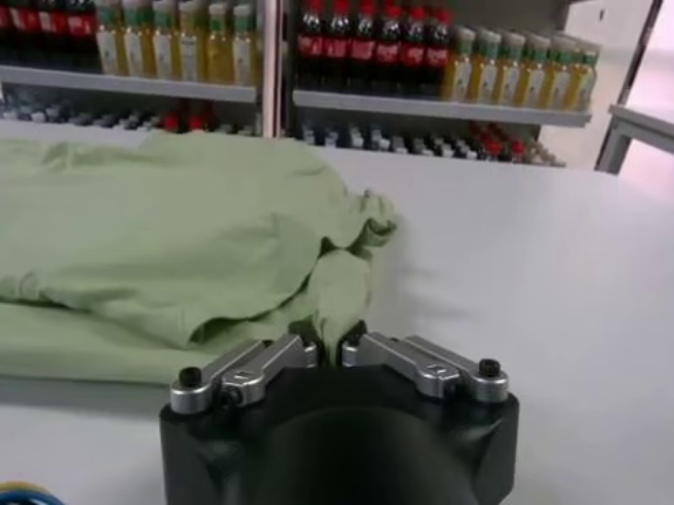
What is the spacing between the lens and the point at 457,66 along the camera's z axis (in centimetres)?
123.2

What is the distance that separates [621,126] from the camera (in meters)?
1.085

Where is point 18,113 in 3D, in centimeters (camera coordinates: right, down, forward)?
(-92.4, -40.4, 130.3)

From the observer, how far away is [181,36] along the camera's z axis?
120.2cm

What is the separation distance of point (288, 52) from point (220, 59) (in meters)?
0.213

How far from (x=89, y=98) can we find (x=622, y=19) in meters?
1.708

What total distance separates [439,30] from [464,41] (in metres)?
0.074

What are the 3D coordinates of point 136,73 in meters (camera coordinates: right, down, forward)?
(-0.549, -0.490, 1.231)

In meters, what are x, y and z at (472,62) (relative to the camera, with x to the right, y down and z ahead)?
(0.376, -0.525, 1.235)

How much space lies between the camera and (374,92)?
1.271 m

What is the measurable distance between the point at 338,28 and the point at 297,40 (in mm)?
116

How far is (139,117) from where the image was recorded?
4.644 ft

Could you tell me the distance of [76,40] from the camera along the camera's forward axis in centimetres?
119.6

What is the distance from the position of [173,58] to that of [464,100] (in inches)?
32.14

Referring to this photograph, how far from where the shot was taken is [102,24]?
118.0cm

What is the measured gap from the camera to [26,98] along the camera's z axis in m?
1.430

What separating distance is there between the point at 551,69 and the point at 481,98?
0.200m

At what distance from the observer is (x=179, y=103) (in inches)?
56.49
